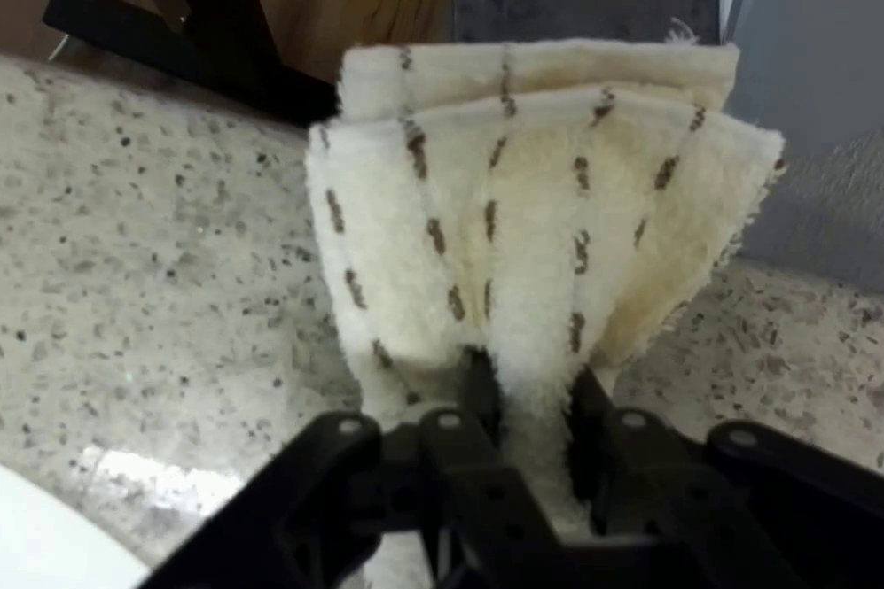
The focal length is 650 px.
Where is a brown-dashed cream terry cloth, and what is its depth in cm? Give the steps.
Location: (539, 178)
Edges: (334, 119), (678, 307)
Span in pixels = √((678 − 334)² + (307 − 119)²) = 392 px
Actual span ≈ 9.0 cm
Depth = focal length × actual span / span in pixels = 650 × 9.0 / 392 = 14.9 cm
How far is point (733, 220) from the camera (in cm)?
14.5
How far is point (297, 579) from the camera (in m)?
0.09
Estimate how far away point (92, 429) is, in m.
0.17
